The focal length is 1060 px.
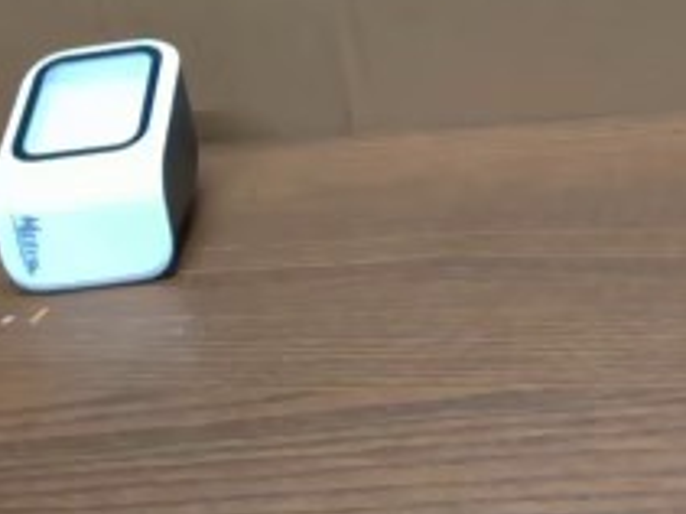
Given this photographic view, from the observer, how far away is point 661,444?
370mm

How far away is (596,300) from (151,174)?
218 millimetres

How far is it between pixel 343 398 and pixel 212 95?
302mm

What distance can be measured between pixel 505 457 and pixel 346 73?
1.060 ft

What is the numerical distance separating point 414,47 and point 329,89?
6.1 centimetres

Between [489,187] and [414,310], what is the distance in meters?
0.117

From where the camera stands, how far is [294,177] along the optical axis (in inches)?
24.19

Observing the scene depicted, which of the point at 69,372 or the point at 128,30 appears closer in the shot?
the point at 69,372

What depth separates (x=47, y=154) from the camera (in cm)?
52.9

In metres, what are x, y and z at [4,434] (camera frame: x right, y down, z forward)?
(-0.138, 0.072, 0.445)

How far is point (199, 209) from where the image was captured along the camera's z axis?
23.44 inches

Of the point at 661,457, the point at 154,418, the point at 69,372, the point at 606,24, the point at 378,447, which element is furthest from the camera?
the point at 606,24

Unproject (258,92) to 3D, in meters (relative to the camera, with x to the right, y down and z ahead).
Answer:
(-0.053, -0.104, 0.662)

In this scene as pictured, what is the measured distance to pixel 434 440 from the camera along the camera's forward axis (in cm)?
39.4

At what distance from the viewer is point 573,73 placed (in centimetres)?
60.6

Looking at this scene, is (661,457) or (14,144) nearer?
(661,457)

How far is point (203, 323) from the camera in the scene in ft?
1.612

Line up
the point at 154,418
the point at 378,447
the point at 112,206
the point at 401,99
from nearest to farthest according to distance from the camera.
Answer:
the point at 378,447 → the point at 154,418 → the point at 112,206 → the point at 401,99

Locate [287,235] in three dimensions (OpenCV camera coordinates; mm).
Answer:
(-28, -12, 554)

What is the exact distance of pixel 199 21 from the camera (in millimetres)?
646

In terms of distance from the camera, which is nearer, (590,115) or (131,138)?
(131,138)

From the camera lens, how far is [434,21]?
610mm

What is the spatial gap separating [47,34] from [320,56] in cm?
18.2
